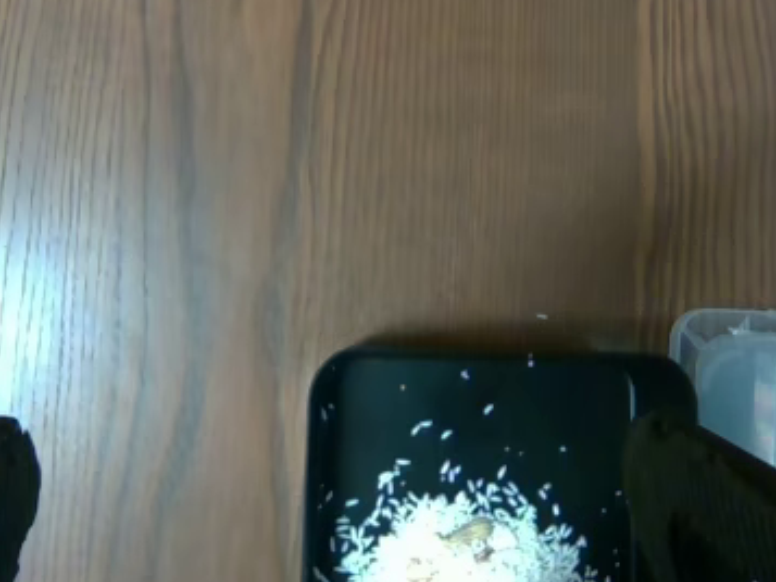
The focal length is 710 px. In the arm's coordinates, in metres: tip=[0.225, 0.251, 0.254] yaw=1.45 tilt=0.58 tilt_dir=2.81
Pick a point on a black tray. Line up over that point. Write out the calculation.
Black tray: at (568, 400)
Spot straight below the gripper: (248, 327)
Offset right in the image ≈ 0.169 m
Offset up in the image ≈ -0.038 m
Image right, in the arm's axes = (cos(yaw), sin(yaw)) = (cos(1.45), sin(1.45)) = (0.121, 0.993)
Image up, in the arm's axes = (-sin(yaw), cos(yaw)) = (-0.993, 0.121)
Move = offset right * image right + offset up * image up = 0.169 * (0.121, 0.993) + (-0.038) * (-0.993, 0.121) = (0.058, 0.163) m
New position = tip + move = (0.225, 0.251) + (0.058, 0.163) = (0.283, 0.414) m
Distance to move = sqrt(0.058^2 + 0.163^2) = 0.173 m
Lined up to begin with (within 0.02 m)? 0.173 >= 0.02, so no
